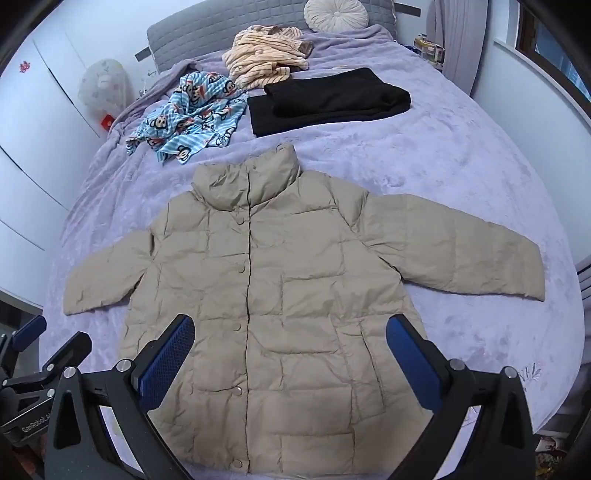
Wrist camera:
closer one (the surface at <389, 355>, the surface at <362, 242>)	The surface at <389, 355>
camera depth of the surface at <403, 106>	0.51 m
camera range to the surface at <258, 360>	0.30 m
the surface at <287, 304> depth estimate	0.34 m
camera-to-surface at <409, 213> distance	0.35 m
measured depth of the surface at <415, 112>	0.51 m
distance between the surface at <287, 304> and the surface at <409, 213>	0.25 m
